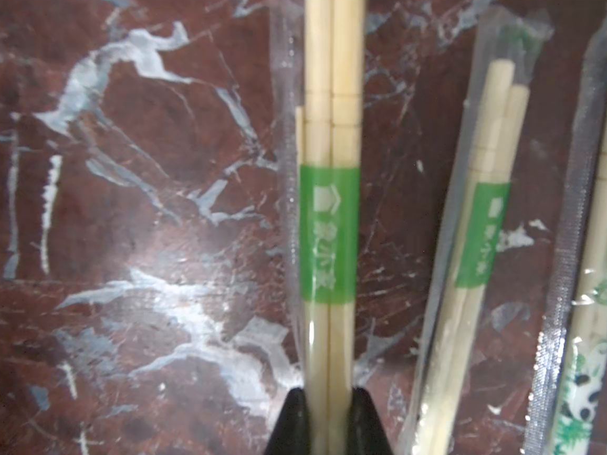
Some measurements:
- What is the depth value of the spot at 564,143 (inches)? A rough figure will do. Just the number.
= 3
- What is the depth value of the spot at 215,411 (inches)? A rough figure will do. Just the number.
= 5
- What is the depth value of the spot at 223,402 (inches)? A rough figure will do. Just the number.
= 5
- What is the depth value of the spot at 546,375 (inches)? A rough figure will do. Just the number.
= 4
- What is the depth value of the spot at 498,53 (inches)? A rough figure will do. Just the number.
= 3
